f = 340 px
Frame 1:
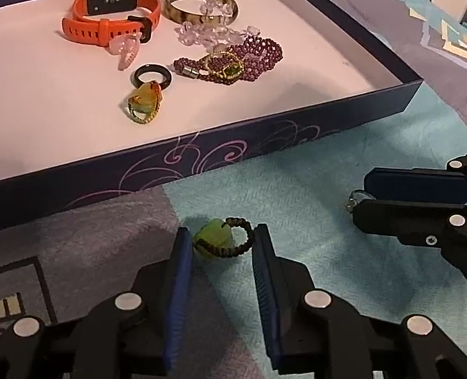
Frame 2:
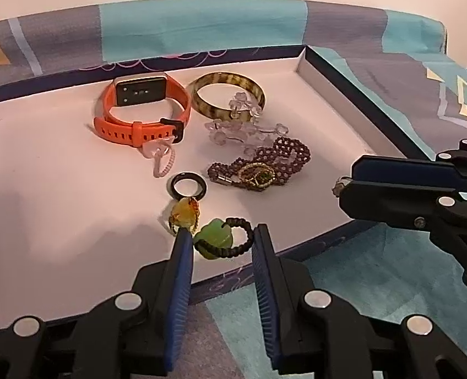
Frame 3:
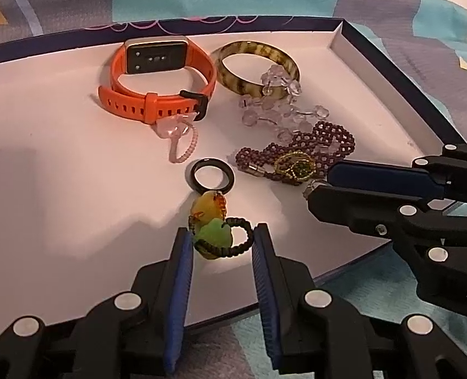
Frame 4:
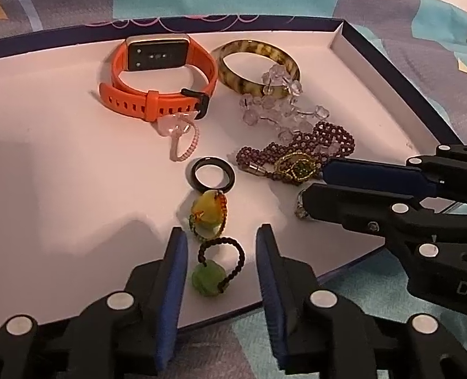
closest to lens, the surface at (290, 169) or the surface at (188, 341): The surface at (188, 341)
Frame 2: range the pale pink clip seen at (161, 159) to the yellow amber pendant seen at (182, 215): 53 mm
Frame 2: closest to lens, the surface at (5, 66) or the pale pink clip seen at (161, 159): The pale pink clip seen at (161, 159)
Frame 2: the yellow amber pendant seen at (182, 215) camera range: 188 mm
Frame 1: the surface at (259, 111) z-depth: 194 mm
